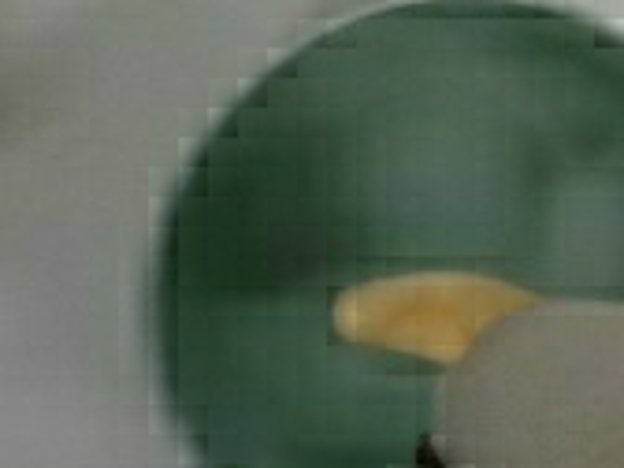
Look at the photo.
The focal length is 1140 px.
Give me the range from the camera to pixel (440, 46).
11.5 in
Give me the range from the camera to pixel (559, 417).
6.0 in
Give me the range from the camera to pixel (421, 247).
11.4 in
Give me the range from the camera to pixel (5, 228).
12.3 in
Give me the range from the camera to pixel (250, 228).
11.3 in
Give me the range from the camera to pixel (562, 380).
6.2 in
